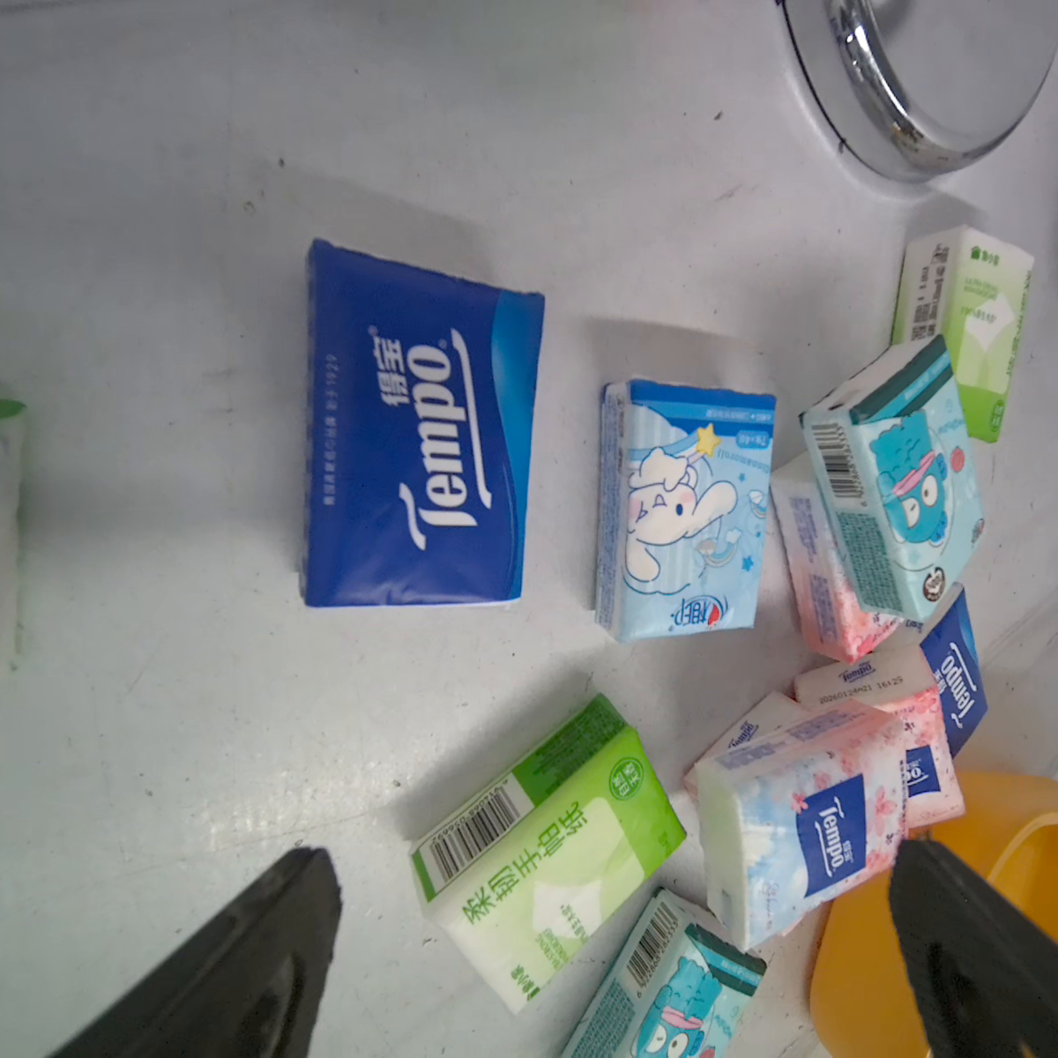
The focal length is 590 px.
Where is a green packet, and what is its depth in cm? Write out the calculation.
Location: (535, 861)
Edge pixels: (494, 780), (612, 915)
Span in pixels = √((612 - 494)² + (915 - 780)²) = 179 px
Physical span ≈ 5.4 cm
Depth = focal length × physical span / span in pixels = 590 × 5.4 / 179 = 17.8 cm
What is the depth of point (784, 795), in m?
0.186
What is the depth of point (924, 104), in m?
0.205
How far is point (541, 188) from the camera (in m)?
0.166
